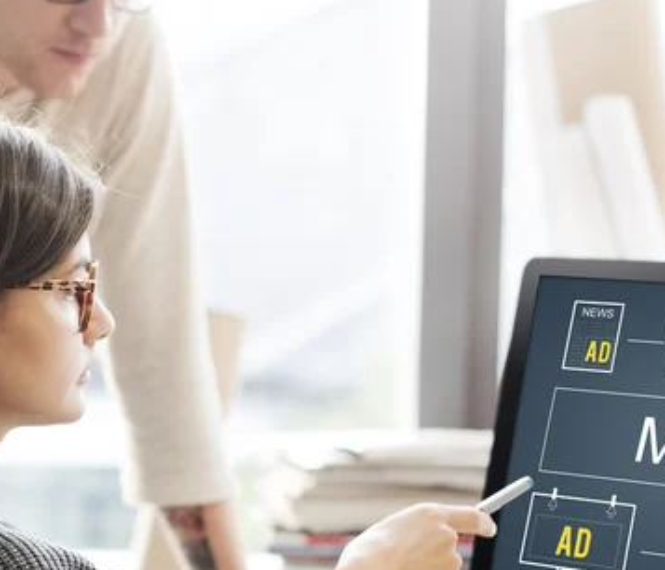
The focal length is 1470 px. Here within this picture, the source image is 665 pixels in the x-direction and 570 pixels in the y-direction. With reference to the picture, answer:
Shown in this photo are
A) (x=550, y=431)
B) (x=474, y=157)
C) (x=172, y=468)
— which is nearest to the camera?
(x=550, y=431)

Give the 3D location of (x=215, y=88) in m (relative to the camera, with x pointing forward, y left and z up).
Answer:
(2.34, 0.18, 0.31)

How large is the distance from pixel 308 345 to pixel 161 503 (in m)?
0.65

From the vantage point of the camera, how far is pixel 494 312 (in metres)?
2.25

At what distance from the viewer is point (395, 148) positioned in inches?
91.5

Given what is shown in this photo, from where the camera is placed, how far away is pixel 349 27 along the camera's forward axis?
7.66ft

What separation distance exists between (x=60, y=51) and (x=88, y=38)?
3cm

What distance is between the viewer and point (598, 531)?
1.32m

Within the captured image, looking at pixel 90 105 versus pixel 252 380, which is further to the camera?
pixel 252 380

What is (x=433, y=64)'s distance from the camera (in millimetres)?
2240

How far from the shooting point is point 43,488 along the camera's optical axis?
2398mm

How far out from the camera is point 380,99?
2.33 metres

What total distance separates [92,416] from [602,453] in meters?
1.24

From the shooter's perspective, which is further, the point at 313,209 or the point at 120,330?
the point at 313,209

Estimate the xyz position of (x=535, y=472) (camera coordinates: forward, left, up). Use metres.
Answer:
(1.38, -0.19, -0.18)

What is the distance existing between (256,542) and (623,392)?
1.17m

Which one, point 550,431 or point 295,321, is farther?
point 295,321

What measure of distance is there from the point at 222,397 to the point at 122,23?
0.51 m

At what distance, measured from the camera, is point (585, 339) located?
4.62 feet

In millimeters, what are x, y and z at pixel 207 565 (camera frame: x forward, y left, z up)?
(1794, 153, -343)

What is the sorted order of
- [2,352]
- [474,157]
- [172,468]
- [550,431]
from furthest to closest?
[474,157]
[172,468]
[550,431]
[2,352]

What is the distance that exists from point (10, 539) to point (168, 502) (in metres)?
0.76

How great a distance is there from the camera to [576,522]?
134 cm
